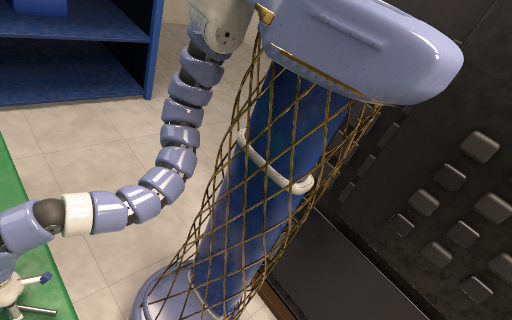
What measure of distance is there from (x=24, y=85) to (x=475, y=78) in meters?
3.225

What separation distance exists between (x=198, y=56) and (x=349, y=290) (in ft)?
4.455

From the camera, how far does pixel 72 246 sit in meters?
1.788

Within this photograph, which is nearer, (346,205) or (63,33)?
(346,205)

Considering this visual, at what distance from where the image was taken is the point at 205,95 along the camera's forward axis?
2.717 ft

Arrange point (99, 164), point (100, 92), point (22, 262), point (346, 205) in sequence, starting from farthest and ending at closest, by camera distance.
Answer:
1. point (100, 92)
2. point (99, 164)
3. point (346, 205)
4. point (22, 262)

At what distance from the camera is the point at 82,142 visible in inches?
96.23

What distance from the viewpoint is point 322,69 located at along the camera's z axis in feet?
1.810

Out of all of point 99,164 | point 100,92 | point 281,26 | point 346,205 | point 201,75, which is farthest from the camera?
point 100,92

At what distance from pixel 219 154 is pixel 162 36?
4.241 metres

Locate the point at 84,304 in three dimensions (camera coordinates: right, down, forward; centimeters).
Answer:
(-90.9, 76.6, 158.1)

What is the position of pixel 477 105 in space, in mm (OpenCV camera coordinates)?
(724, -178, 975)

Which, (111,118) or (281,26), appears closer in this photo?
(281,26)

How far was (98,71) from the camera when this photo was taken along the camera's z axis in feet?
10.414

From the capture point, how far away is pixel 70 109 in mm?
2698

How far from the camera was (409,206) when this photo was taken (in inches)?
47.52

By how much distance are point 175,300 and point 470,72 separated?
63.71 inches

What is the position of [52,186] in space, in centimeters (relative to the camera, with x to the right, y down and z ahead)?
(-139.8, 18.2, 204.8)

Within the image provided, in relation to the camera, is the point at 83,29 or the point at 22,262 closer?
the point at 22,262

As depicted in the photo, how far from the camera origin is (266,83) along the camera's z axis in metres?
0.927

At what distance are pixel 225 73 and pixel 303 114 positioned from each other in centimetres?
378.4

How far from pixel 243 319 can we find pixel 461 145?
149.2cm

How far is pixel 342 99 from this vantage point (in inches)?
30.39
